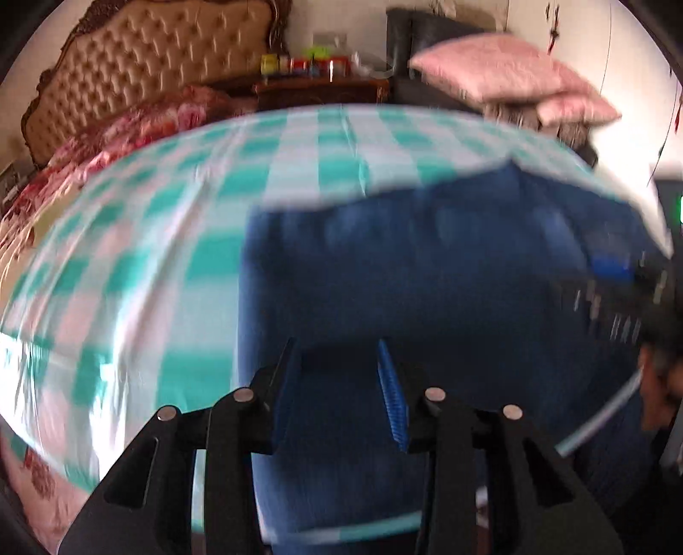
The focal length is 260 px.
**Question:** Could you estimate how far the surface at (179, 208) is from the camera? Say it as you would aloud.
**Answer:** two hundred fifty-one millimetres

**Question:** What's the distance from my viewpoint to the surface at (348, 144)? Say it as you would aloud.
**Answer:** three hundred twenty-seven millimetres

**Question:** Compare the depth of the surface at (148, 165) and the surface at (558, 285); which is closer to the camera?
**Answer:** the surface at (558, 285)

